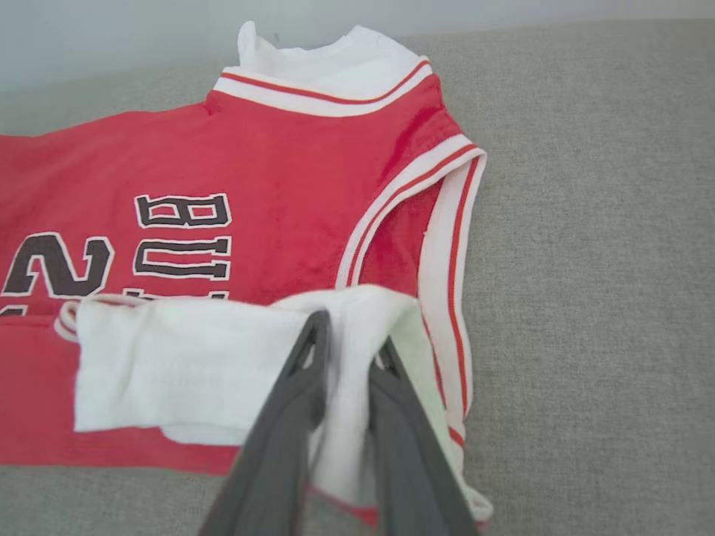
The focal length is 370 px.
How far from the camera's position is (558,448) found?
0.153 metres

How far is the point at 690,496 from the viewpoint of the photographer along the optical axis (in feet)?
0.465

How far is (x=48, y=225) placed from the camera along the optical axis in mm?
221

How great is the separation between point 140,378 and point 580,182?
0.225 meters

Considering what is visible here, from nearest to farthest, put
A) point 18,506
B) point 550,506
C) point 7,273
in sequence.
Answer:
point 550,506 → point 18,506 → point 7,273

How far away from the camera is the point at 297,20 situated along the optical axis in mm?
457

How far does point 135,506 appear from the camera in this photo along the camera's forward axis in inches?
6.38

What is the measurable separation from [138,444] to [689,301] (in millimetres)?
263

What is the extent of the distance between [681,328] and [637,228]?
53mm

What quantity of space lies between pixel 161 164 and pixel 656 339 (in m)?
0.289

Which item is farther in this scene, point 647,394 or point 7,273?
point 7,273

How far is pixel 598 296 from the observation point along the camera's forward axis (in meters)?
0.175

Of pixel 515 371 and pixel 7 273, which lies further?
pixel 7 273

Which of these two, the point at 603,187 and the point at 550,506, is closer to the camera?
the point at 550,506

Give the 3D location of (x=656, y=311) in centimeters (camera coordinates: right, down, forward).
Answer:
(13.8, 2.0, 17.0)

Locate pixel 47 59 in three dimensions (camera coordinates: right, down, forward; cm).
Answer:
(-48.7, -32.7, 54.0)

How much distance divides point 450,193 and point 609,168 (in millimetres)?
91

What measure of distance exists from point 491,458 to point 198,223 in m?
0.192

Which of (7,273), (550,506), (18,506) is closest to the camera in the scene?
(550,506)

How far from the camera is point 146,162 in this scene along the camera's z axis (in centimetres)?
23.7

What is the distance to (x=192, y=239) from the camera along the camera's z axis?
0.208m

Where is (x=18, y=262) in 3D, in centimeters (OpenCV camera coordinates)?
(-20.7, -0.3, 21.2)

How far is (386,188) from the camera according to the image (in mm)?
195
